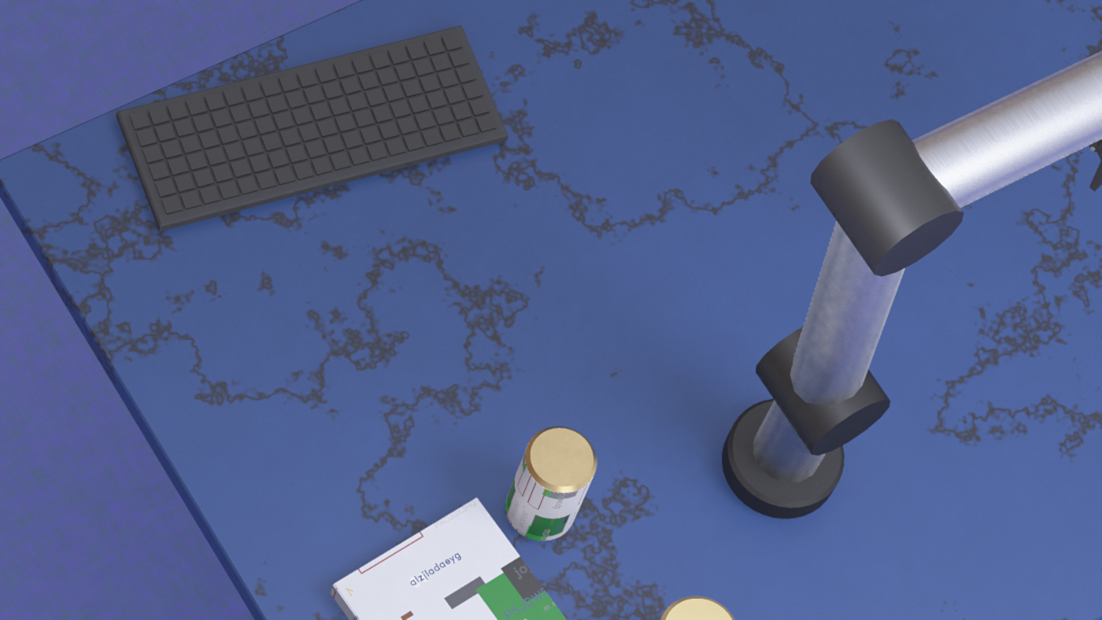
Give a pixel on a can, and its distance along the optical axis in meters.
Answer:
(550, 483), 3.291 meters

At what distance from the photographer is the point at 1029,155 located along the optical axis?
2.967m

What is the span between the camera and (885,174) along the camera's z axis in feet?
9.489

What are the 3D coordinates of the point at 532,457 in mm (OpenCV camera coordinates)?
(-17, 133, 3300)

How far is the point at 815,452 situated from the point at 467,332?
1.246 ft

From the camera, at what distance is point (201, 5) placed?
14.455 ft

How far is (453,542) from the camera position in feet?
11.020

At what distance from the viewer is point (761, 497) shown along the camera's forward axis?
3.421 metres

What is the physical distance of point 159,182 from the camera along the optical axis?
3478 mm

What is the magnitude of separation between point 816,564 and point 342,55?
2.238 feet

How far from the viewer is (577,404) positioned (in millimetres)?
3468

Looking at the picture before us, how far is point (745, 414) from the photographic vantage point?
11.333 feet

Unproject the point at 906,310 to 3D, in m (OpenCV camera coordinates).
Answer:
(0.347, 0.000, 3.574)

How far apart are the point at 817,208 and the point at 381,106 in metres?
0.442

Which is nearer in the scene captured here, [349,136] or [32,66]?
[349,136]

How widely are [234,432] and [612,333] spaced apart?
15.00 inches

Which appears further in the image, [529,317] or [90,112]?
[90,112]

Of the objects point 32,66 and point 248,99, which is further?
point 32,66
